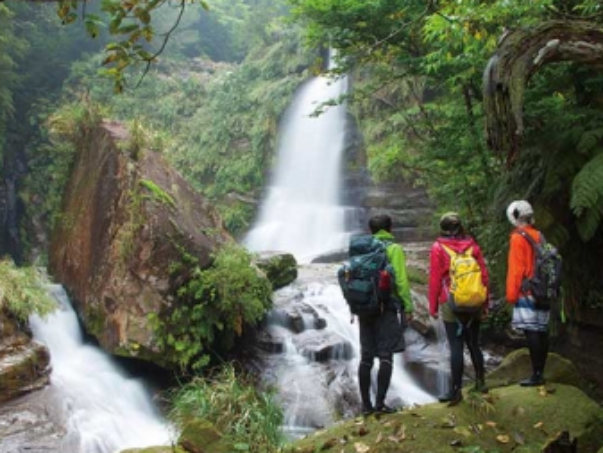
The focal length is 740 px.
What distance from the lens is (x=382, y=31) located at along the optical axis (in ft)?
39.6

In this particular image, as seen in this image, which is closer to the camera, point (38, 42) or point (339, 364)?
point (339, 364)

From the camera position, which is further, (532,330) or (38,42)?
(38,42)

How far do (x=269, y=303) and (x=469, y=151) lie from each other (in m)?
4.50

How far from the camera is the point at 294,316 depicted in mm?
13236

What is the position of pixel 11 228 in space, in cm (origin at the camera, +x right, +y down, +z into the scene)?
(-916, 6, 2392)

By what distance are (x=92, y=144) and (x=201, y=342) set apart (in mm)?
5079

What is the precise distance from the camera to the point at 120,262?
12378 mm

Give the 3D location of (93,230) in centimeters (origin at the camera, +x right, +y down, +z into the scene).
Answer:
(-368, 7, 1340)

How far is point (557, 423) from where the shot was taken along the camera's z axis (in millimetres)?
5342

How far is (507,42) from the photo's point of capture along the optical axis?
3.56 meters

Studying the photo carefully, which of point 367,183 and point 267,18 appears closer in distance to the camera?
point 367,183

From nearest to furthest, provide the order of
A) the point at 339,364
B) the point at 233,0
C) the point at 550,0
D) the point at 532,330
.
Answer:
1. the point at 532,330
2. the point at 550,0
3. the point at 339,364
4. the point at 233,0

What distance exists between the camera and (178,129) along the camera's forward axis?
27.7m

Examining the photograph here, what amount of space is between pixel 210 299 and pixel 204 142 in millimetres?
15030

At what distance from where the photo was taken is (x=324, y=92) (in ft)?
80.1

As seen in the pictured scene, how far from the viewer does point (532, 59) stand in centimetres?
356

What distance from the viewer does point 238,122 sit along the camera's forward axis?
26.0 meters

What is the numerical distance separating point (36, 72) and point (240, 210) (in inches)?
399

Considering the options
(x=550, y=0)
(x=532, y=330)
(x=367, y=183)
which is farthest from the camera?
(x=367, y=183)

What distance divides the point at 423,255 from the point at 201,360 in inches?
276

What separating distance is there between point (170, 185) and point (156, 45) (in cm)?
1935

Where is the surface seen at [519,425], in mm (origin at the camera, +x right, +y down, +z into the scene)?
(1619, 1472, 5440)
